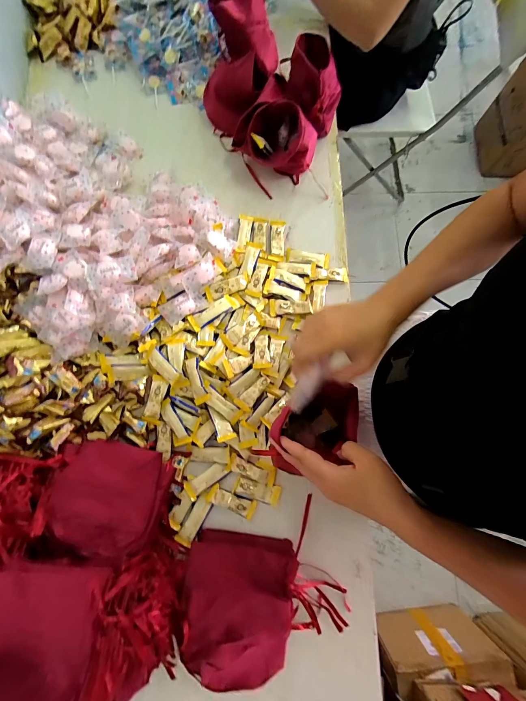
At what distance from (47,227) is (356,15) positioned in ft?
2.744

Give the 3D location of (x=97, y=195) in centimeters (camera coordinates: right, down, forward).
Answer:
(-31.6, -29.6, 58.6)

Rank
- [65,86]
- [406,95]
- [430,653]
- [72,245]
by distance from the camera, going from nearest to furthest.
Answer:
[72,245] → [65,86] → [430,653] → [406,95]

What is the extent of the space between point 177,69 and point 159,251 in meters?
0.468

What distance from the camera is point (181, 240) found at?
567mm

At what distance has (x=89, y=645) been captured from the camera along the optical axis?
34.4cm

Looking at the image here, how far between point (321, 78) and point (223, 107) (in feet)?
0.642

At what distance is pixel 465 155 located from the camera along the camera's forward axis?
4.910ft

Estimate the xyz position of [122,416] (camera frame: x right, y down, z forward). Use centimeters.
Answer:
(-23.6, 11.1, 51.4)

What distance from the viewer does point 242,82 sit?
0.577 meters

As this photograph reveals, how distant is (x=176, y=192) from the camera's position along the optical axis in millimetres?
618

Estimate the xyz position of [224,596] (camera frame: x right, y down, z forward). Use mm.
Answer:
(-59, 375, 466)

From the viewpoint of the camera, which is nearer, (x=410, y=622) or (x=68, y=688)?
(x=68, y=688)

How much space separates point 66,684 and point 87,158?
82.4 centimetres

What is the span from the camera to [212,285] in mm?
550

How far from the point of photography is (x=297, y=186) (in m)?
0.626

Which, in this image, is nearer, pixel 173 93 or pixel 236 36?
pixel 236 36

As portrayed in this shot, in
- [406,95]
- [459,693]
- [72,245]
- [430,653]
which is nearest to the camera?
[72,245]

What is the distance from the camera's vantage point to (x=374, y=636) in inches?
18.83

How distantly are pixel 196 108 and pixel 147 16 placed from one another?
8.05 inches

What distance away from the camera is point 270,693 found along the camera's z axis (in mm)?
491

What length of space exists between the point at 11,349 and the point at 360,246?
1394mm

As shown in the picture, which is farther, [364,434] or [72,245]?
[72,245]
